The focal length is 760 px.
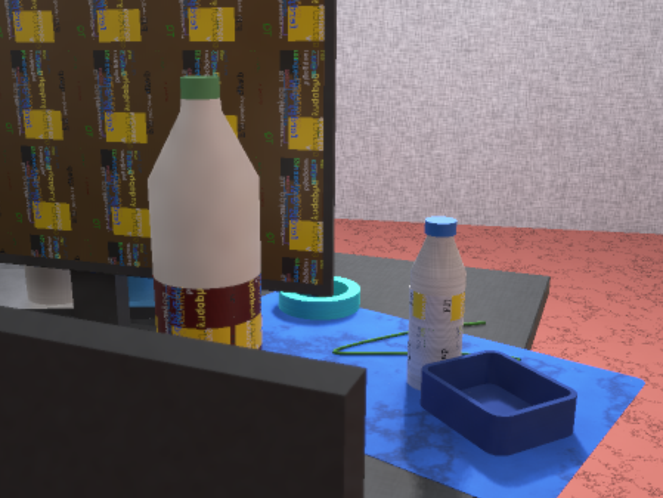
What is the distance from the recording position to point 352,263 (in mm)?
1180

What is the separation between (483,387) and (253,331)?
270 millimetres

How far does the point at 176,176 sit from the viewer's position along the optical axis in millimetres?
565

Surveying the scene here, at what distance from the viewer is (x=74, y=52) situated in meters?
0.73

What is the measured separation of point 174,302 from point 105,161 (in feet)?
0.76

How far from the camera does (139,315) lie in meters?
0.94

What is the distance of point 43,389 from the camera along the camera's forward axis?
258 mm

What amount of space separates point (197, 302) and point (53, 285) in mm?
424

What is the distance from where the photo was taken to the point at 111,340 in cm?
25.2

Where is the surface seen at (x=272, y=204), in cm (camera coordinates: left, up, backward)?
(5.6, 4.2, -71.7)

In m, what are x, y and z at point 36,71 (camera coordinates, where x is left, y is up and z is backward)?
(0.294, 0.177, -0.747)

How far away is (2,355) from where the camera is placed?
0.856ft

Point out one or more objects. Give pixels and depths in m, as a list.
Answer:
- bottle (436, 300): 0.734 m
- monitor (83, 90): 0.739 m
- tray (501, 395): 0.751 m

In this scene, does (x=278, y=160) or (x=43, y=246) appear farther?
(x=43, y=246)

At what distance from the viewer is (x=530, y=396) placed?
73.2 cm

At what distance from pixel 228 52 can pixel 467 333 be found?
438 millimetres
